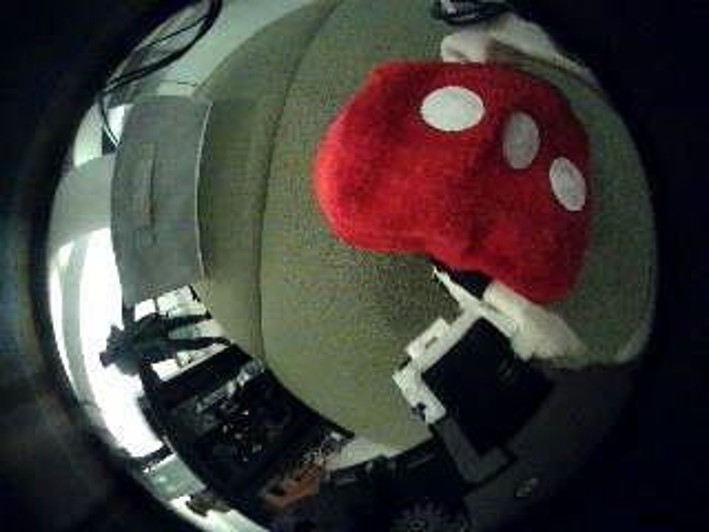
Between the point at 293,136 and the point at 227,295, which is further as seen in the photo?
the point at 227,295

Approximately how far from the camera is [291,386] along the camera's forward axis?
0.705 ft

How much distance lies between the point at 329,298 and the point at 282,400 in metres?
0.584

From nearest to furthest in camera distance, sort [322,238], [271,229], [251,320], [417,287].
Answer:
[417,287], [322,238], [271,229], [251,320]

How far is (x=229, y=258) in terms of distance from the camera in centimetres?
20.1

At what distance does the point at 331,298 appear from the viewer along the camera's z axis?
5.18 inches

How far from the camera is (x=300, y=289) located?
146 mm

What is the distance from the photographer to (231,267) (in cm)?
20.3

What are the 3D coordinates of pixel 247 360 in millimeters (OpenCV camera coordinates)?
(-268, 254, 342)

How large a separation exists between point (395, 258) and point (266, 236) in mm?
125

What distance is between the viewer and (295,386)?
20.6 centimetres

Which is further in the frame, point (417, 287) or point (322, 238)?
point (322, 238)

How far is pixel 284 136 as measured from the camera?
121mm

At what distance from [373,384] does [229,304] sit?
257mm

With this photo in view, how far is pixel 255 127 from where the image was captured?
13.4cm

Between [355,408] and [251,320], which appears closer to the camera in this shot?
[355,408]

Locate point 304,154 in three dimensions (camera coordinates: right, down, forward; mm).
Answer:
(-37, -86, 116)

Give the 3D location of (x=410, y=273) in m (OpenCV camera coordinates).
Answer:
(0.037, 0.008, 0.099)

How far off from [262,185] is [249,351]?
292 millimetres

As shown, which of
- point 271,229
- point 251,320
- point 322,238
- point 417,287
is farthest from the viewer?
point 251,320

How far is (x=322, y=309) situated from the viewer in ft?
0.455

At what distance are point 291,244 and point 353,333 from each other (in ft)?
0.302

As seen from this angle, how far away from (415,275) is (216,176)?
290 millimetres
